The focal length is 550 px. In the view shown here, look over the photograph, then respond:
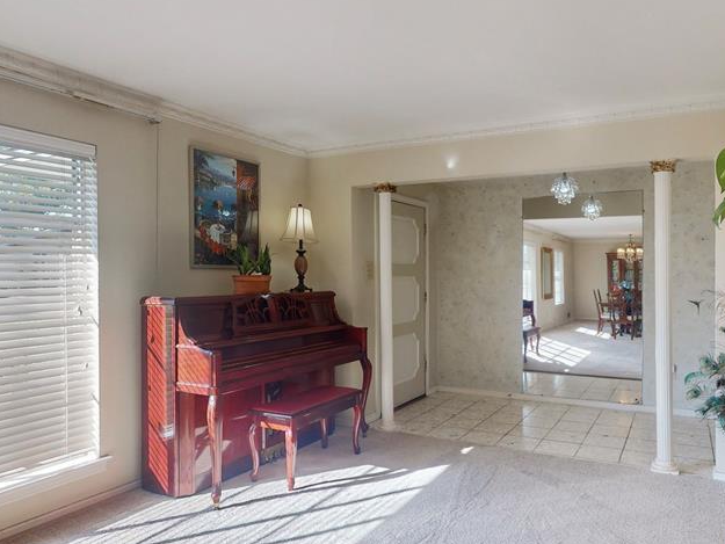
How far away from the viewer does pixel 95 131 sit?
3.07 meters

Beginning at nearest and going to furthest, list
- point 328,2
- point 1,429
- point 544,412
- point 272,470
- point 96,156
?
point 328,2 → point 1,429 → point 96,156 → point 272,470 → point 544,412

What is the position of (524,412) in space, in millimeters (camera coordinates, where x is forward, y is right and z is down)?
(5255, 1505, 1317)

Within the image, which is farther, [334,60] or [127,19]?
[334,60]

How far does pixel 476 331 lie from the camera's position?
611cm

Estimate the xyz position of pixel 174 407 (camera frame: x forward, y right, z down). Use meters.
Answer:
(3.14, -1.10, 0.79)

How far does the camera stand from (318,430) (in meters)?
4.29

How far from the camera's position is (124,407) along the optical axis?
3202mm

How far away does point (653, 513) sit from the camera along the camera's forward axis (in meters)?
3.04

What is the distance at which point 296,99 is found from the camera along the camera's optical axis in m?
3.41

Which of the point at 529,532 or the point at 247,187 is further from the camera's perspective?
the point at 247,187

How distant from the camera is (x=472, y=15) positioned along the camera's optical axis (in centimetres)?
235

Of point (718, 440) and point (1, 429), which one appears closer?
point (1, 429)

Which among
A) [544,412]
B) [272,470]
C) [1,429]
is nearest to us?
[1,429]

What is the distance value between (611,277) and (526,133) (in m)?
2.74

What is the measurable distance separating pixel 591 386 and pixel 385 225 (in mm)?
3066

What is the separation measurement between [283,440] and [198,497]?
0.89 meters

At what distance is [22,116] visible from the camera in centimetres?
271

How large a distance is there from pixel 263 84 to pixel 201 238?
117cm

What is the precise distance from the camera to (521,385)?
5.90 meters

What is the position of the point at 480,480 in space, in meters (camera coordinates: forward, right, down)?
(3.45, 0.72, 1.29)

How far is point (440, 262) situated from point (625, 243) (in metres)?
1.88

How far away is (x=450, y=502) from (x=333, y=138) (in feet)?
9.22
